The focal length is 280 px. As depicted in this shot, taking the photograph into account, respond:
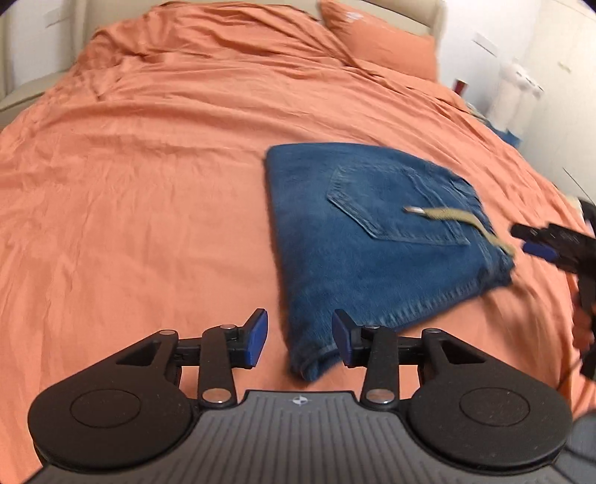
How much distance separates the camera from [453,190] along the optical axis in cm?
34.6

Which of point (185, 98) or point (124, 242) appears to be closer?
point (124, 242)

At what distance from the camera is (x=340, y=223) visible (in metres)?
0.25

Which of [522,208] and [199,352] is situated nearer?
[199,352]

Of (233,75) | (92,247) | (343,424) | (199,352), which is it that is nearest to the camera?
(343,424)

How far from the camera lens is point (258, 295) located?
0.739ft

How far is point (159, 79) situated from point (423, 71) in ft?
3.98

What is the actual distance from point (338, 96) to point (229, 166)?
1.452 feet

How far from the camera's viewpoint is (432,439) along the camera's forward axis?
41 mm

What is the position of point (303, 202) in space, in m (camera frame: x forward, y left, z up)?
(0.274, -0.004, 0.044)

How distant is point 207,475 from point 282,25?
3.691 feet

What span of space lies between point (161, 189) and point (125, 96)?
1.173 feet

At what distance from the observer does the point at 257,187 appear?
320 mm

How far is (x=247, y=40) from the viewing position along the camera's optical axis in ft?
2.41

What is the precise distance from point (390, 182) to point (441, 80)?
182.7 cm

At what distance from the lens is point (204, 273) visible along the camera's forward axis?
228 millimetres

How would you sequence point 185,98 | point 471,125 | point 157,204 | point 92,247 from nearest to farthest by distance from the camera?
point 92,247 → point 157,204 → point 185,98 → point 471,125

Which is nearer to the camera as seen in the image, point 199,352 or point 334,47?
point 199,352

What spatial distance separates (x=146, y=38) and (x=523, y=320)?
1.20m

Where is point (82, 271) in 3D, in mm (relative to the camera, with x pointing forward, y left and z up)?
(196, 199, -23)

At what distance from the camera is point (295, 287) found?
0.714ft

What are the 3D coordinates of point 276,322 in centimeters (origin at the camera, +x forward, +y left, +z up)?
(21.0, 1.8, -5.9)

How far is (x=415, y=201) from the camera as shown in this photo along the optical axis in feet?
0.97
